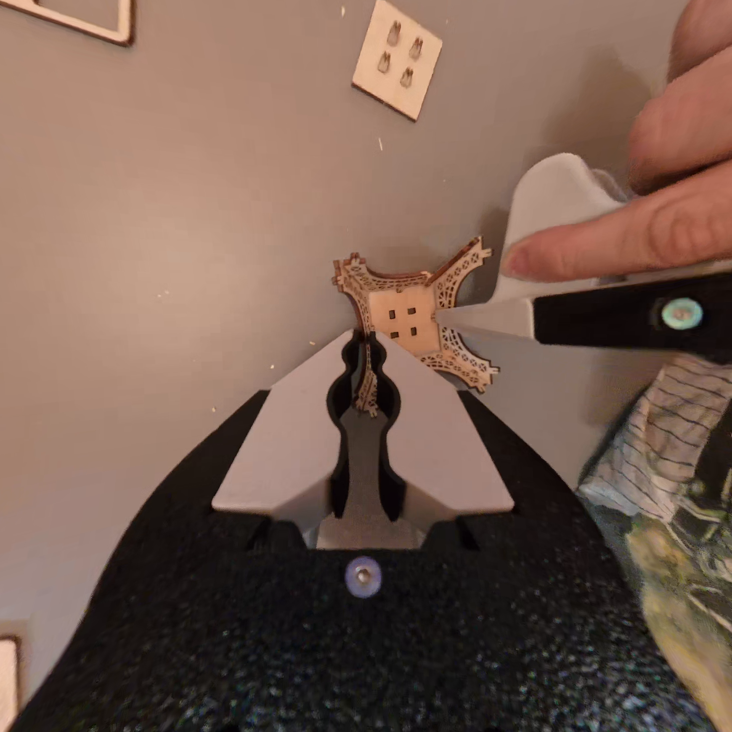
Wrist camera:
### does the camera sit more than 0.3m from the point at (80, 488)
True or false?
False

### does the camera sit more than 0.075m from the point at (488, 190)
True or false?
True

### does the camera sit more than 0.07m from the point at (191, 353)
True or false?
True

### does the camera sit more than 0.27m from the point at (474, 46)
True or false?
False

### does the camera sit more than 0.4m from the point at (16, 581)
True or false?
False

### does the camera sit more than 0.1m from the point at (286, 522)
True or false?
False

